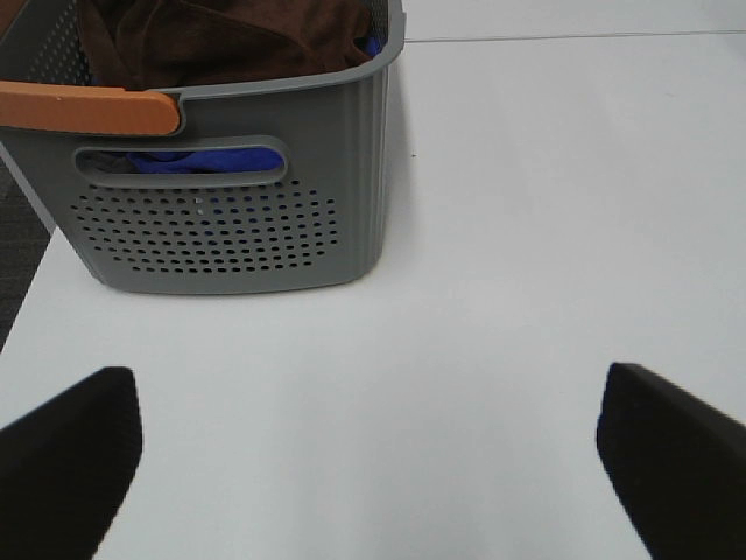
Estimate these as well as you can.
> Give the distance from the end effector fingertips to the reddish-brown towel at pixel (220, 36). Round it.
It measures 0.41 meters.
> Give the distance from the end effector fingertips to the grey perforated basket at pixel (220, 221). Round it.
It measures 0.28 meters.
